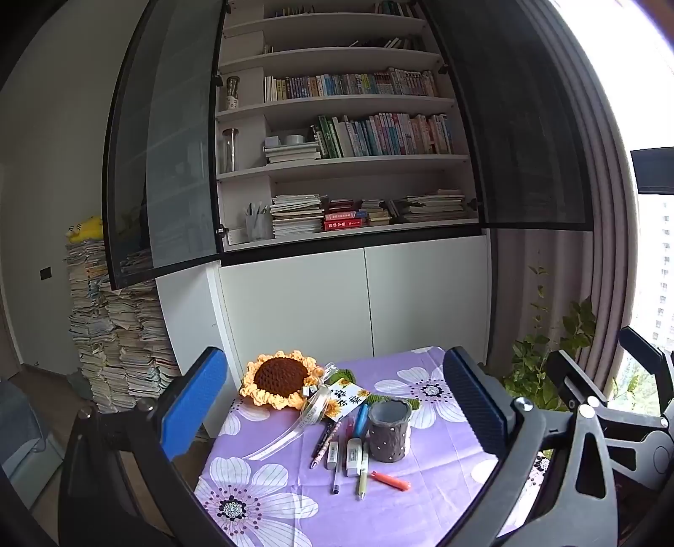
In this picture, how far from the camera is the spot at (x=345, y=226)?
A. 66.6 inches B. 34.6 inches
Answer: B
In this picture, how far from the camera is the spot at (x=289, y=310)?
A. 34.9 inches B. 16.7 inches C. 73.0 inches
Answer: A
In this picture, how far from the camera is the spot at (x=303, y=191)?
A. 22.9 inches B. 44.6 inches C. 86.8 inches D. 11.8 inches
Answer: B
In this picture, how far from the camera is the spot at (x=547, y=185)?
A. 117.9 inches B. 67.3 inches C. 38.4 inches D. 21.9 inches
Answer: D
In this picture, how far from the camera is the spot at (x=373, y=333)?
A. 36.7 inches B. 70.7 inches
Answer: A
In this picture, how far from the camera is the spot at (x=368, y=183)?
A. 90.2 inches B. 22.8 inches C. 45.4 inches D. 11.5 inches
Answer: C
